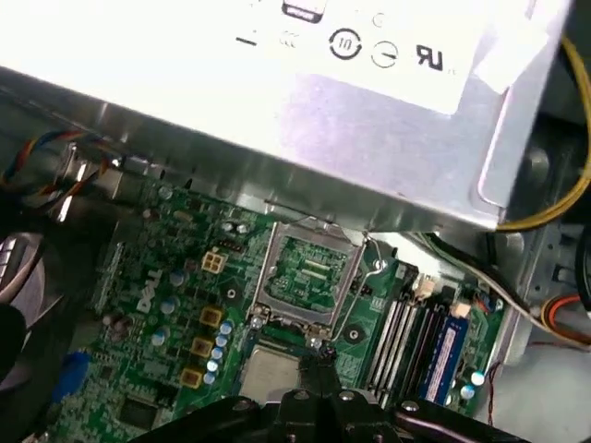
* **nearer item, the grey power-supply box seen at (276, 93) vs the spot at pixel (461, 264):** the grey power-supply box seen at (276, 93)
* **distance from camera to the spot at pixel (563, 170):** 22.1 centimetres
* **larger camera distance the cpu seen at (269, 371) or the spot at pixel (33, 130):** the cpu seen at (269, 371)
* **distance from the cpu seen at (269, 371) to the grey power-supply box seen at (276, 93):** 17.2 centimetres
* **depth to the spot at pixel (242, 234):** 21.4 centimetres
* **the spot at pixel (226, 229) or the spot at pixel (370, 425) in front:** the spot at pixel (370, 425)
